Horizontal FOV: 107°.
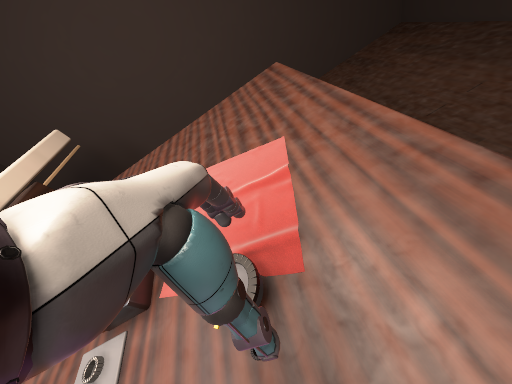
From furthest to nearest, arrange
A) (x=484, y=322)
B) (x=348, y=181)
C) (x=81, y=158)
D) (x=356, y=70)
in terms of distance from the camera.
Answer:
(x=81, y=158), (x=356, y=70), (x=348, y=181), (x=484, y=322)

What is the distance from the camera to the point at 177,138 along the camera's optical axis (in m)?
0.998

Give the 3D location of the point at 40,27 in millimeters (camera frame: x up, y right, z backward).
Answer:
(1207, -1582, -1392)

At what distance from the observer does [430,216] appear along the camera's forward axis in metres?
0.274

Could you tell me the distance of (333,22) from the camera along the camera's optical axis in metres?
1.863

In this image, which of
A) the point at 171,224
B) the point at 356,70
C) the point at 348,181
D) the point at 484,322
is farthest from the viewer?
the point at 356,70

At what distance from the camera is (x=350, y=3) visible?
1.802m

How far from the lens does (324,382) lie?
0.748 ft

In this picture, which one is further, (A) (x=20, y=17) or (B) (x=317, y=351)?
(A) (x=20, y=17)

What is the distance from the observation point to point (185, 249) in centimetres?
8.9

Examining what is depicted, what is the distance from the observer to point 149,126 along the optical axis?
2.013m

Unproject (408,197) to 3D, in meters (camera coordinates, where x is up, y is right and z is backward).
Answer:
(-0.009, 0.243, -0.302)

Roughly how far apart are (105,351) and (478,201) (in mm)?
714

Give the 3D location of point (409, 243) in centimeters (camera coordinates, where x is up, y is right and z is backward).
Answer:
(-7.3, 21.6, -26.7)

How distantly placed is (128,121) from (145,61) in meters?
0.600

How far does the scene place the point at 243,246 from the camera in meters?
0.384

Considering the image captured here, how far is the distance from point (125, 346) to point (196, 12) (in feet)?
7.070

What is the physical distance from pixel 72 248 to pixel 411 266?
33.6 cm

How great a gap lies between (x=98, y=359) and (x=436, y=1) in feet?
9.970

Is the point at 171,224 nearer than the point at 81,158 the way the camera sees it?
Yes

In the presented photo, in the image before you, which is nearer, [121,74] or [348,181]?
[348,181]

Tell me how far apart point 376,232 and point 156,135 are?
2311 millimetres

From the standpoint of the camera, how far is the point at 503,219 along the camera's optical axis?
236 millimetres
